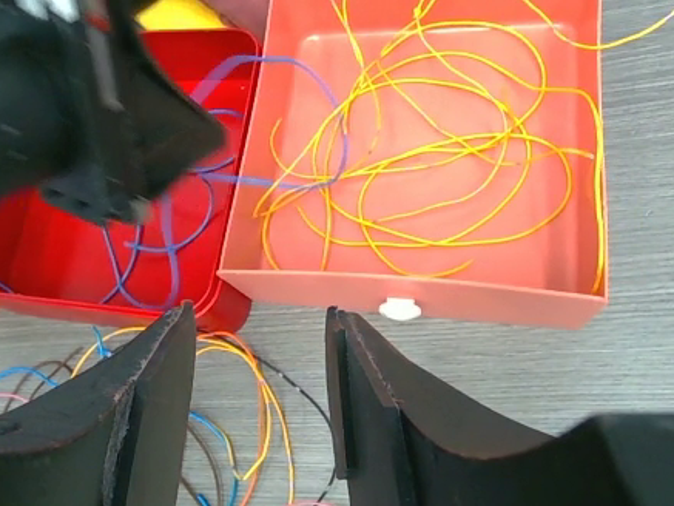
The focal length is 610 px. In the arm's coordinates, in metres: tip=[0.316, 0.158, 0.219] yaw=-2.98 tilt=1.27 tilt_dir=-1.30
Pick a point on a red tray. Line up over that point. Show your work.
Red tray: at (25, 247)
Spot straight below the gripper: (379, 419)
Gap right in the image ≈ -0.237 m
Gap up in the image ≈ 0.120 m
Image right, in the arm's axes = (cos(yaw), sin(yaw)) = (cos(-2.98), sin(-2.98)) = (-0.987, -0.161)
Image up, in the arm's axes = (-sin(yaw), cos(yaw)) = (0.161, -0.987)
Move = gap right × image right + gap up × image up = -0.237 × (-0.987, -0.161) + 0.120 × (0.161, -0.987) = (0.253, -0.080) m
New position = tip + move = (0.316, 0.158) + (0.253, -0.080) = (0.569, 0.078) m
Distance to move = √(0.253² + (-0.080)²) = 0.265 m
Lined up before moving (within 0.02 m)? 0.265 ≥ 0.02, so no
